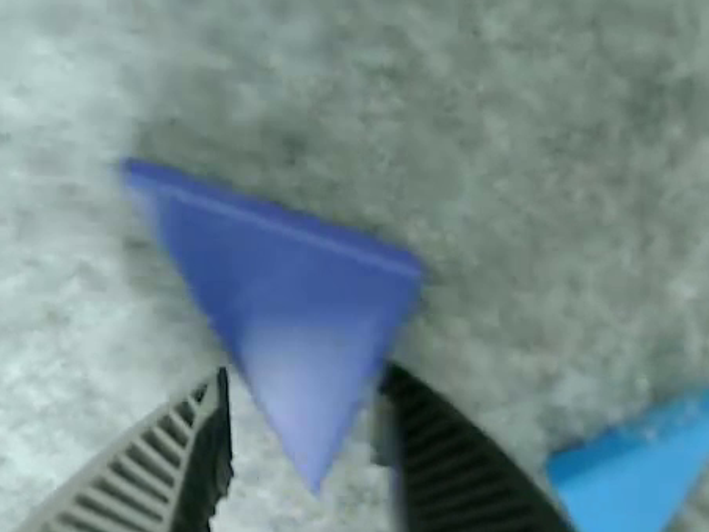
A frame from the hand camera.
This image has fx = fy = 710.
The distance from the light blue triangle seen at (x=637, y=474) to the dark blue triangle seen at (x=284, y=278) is eight centimetres.
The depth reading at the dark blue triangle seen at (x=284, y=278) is eleven centimetres.
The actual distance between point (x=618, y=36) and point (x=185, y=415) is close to nine centimetres.
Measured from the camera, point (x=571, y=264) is twelve centimetres away.
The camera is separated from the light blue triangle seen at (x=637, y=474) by thirteen centimetres.
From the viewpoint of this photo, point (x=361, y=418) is thirteen centimetres away.
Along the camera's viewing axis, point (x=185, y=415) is eleven centimetres out.
